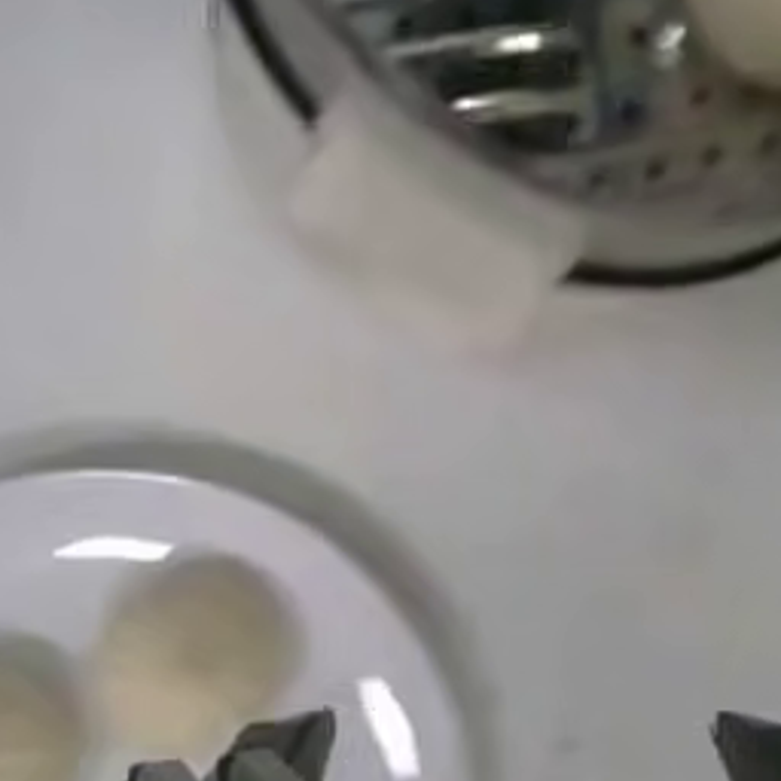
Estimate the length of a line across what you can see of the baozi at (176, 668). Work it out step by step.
Physical size ≈ 9.1 cm
Edges: (112, 733), (268, 578)
Size in the image = √((268 - 112)² + (733 - 578)²) = 220 px
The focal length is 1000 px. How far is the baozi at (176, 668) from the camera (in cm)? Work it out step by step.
Depth = focal length · physical size / size in the image = 1000 · 9.1 / 220 = 41.4 cm
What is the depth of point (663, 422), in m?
0.491
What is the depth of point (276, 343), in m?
0.453
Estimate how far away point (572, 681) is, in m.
0.466
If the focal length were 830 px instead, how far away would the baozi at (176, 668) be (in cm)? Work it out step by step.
Depth = focal length · physical size / size in the image = 830 · 9.1 / 220 = 34.3 cm
